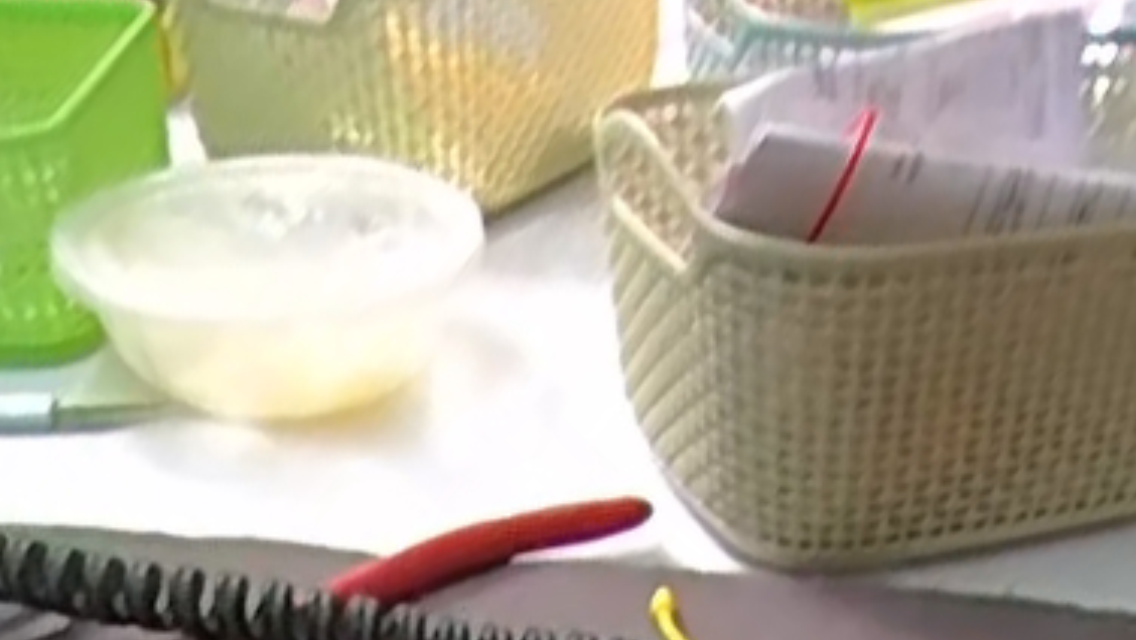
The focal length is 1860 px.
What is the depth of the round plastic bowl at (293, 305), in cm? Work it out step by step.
Edges: (50, 250), (482, 250)
True size ≈ 11.4 cm
Apparent size = 482 − 50 = 432 px
Depth = focal length × true size ÷ apparent size = 1860 × 11.4 ÷ 432 = 49.1 cm
